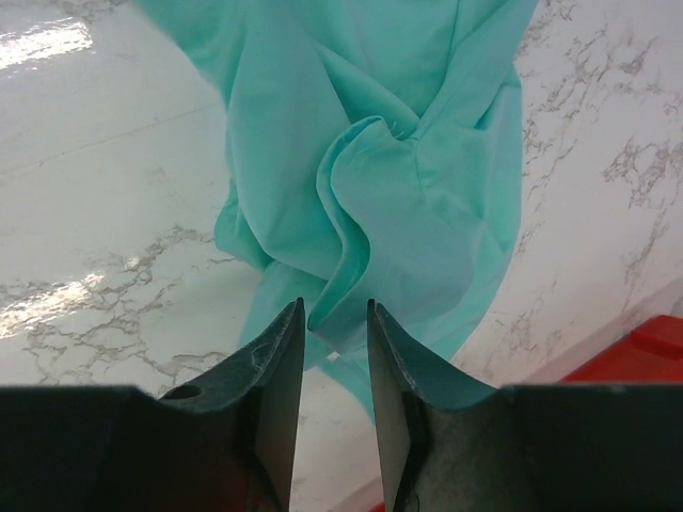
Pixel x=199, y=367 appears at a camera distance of 25.3 centimeters.
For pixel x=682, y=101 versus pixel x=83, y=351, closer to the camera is pixel x=83, y=351.
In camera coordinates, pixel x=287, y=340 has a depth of 10.9 centimeters.
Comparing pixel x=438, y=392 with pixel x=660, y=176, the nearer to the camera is pixel x=438, y=392.
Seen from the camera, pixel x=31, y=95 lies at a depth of 19.7 centimeters.
